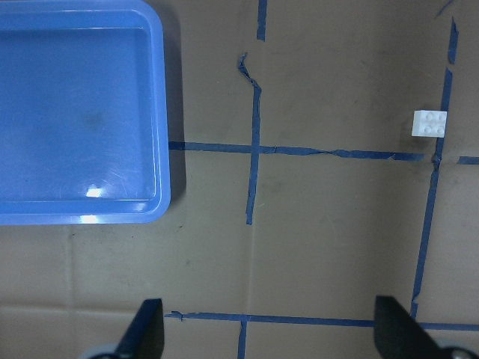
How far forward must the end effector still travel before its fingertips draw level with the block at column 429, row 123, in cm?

27.3 centimeters forward.

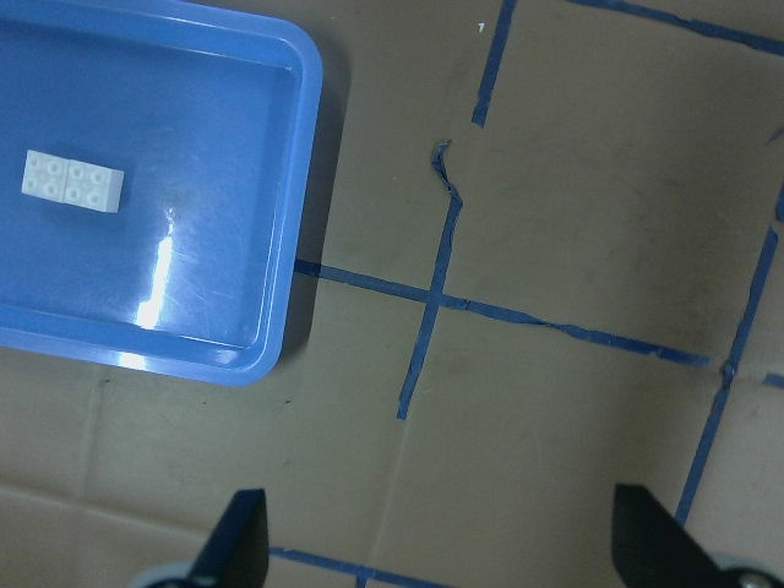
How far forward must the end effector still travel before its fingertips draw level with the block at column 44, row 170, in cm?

27.0 centimeters forward.

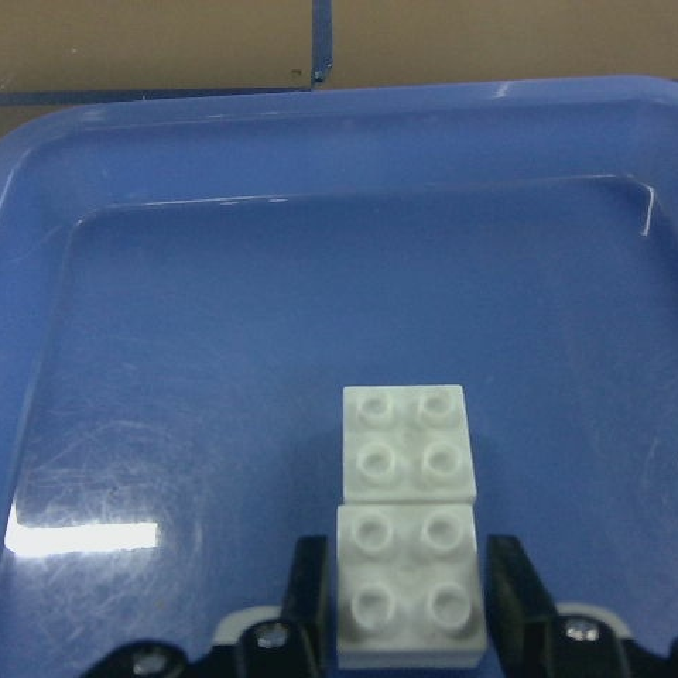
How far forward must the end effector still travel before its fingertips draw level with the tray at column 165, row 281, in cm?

7.0 centimeters forward.

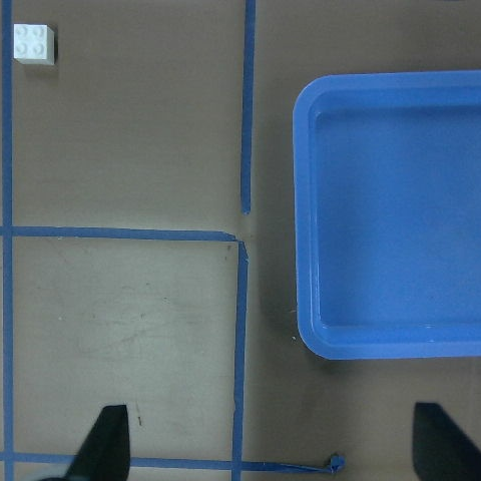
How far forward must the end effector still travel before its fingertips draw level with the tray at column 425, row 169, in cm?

30.7 centimeters forward.

